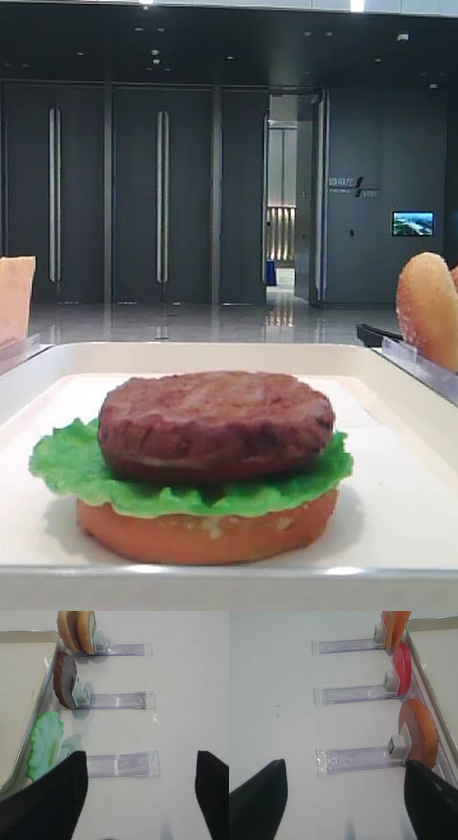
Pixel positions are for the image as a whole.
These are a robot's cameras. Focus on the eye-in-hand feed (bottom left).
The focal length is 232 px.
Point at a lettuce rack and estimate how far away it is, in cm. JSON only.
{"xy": [121, 764], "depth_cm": 34.8}
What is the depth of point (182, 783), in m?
0.33
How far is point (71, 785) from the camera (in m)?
0.10
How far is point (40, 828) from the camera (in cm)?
6.9
